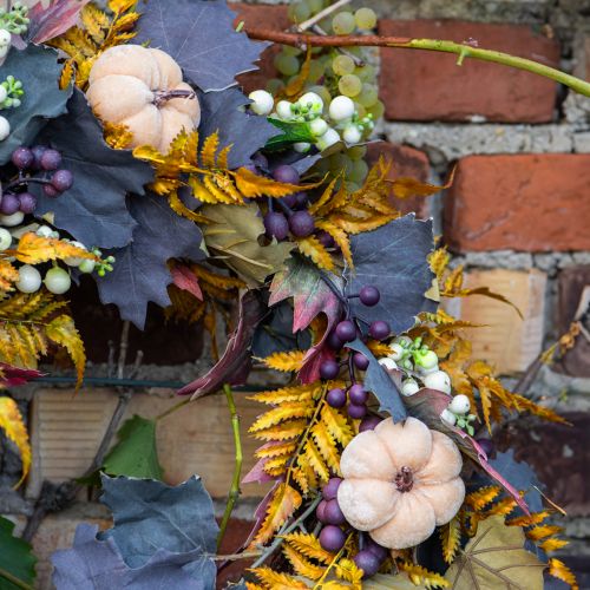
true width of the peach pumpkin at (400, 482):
7.6 cm
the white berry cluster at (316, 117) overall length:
8.1 cm
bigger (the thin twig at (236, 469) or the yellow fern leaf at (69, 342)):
the thin twig
